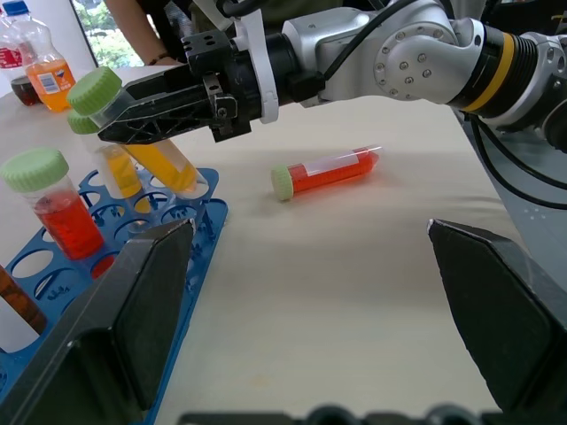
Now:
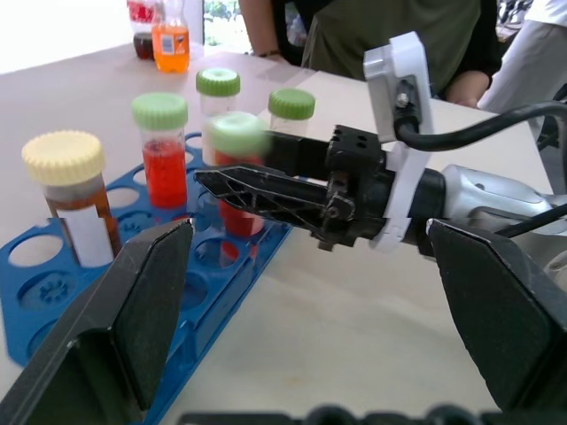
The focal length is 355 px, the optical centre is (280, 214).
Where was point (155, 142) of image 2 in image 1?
[44, 199]
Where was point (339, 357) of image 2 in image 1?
[292, 336]
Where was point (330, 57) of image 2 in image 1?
hidden
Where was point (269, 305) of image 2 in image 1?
[217, 312]
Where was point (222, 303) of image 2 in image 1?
hidden
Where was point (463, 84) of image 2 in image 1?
hidden
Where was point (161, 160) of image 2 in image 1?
[58, 215]
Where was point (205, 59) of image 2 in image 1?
hidden
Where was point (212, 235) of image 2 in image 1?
hidden
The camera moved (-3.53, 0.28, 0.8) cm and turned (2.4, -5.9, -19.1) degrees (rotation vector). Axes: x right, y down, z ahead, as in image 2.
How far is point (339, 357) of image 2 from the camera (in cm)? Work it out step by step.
Match in image 1: (292, 336)
Lens distortion: small
Without the rotation = (292, 336) rotated by (-2.4, 5.9, 19.1) degrees = (285, 356)
Disparity in x = 285 − 339 = -54 px
Pixels from centre = 285 − 280 = 5 px
Depth = (focal length × move right − pixels from centre × move ahead) ÷ disparity = (355 × (-3.53) − 5 × 0.8) ÷ (-54) = (-1253.15 − 4) ÷ (-54) = -1257.15 ÷ (-54) = 23.3 cm
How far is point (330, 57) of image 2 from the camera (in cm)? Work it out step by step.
Match in image 1: hidden, so can't triangulate
Estimated depth ≈ 94.4 cm
